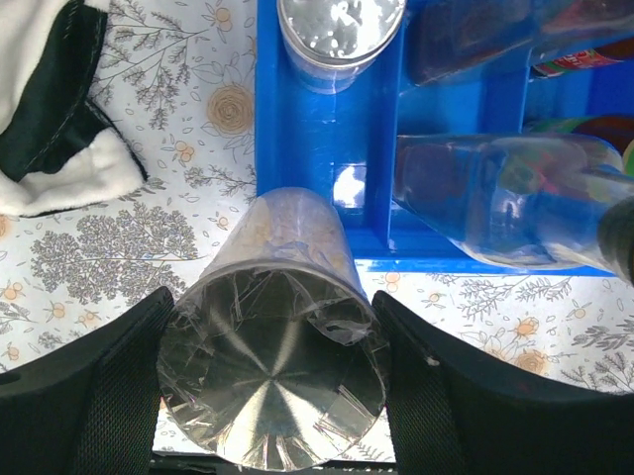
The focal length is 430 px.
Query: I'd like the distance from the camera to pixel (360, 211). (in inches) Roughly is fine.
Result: Estimated at 14 inches.
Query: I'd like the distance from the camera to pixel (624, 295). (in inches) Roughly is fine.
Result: Estimated at 16 inches.
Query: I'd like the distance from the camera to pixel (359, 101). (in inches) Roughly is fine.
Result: Estimated at 13 inches.
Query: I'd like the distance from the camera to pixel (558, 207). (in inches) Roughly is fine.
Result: Estimated at 6 inches.
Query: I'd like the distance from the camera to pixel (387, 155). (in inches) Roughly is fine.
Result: Estimated at 12 inches.
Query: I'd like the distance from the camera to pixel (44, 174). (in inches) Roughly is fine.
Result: Estimated at 13 inches.
